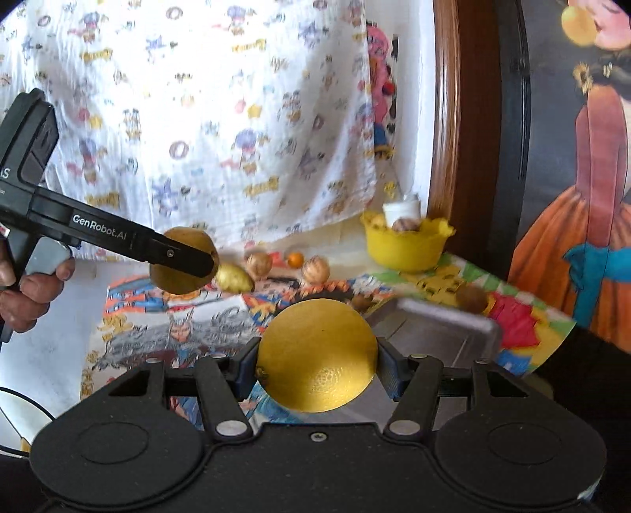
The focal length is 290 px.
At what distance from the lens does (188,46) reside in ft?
1.267

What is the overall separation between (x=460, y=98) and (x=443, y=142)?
125 millimetres

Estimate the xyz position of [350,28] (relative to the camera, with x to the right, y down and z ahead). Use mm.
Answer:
(73, -558, 503)

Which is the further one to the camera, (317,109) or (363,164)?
(363,164)

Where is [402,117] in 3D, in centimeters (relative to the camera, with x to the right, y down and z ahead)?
(21.9, -40.3, 67.3)

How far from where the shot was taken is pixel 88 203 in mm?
406

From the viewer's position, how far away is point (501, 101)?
2.083 ft

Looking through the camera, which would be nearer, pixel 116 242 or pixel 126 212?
pixel 116 242

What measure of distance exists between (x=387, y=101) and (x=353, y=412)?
0.684 meters

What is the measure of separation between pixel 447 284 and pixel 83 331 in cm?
69.4

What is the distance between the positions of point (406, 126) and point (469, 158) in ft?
0.608

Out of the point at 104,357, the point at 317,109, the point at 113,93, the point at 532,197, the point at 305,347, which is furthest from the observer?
the point at 532,197

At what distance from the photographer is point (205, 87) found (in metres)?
0.428

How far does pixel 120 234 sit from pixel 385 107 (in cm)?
69.5

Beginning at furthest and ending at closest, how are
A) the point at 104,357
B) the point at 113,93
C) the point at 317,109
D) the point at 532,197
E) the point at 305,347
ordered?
the point at 532,197 > the point at 317,109 > the point at 113,93 > the point at 104,357 > the point at 305,347

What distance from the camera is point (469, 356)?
0.348 meters

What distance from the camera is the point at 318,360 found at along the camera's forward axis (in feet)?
0.366

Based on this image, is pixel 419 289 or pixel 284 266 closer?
pixel 419 289

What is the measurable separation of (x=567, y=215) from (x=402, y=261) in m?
0.493

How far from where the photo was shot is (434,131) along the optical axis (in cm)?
65.0

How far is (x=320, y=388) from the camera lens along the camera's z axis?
0.363ft

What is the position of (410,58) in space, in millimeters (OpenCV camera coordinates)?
(247, -571, 609)

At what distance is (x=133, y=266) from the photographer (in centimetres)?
51.9
